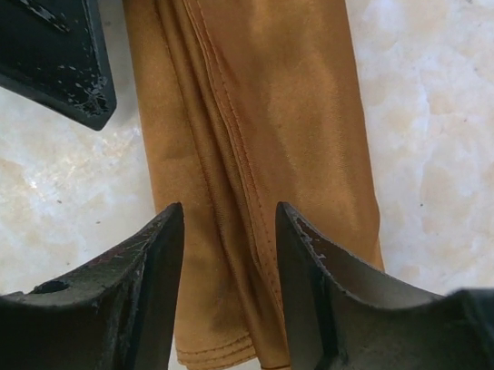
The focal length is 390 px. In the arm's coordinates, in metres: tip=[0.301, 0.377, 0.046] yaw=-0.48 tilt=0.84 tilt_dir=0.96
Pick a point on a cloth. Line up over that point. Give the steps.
Cloth: at (249, 92)
Going straight down, the gripper lands at: (225, 205)
Error right in the picture: about 0.010 m
Error up in the picture: about 0.047 m
Picture right, in the arm's axes = (cos(yaw), sin(yaw)) = (cos(-0.48), sin(-0.48)) = (0.887, -0.462)
Picture up, in the arm's axes = (-sin(yaw), cos(yaw)) = (0.462, 0.887)
Move = error right * picture right + error up * picture up = 0.010 * (0.887, -0.462) + 0.047 * (0.462, 0.887) = (0.031, 0.037) m
Goal = tip + move = (0.301, 0.377) + (0.031, 0.037) = (0.332, 0.414) m
Distance to move = sqrt(0.031^2 + 0.037^2) = 0.048 m
Lined up to begin with (within 0.02 m)? 0.048 >= 0.02, so no
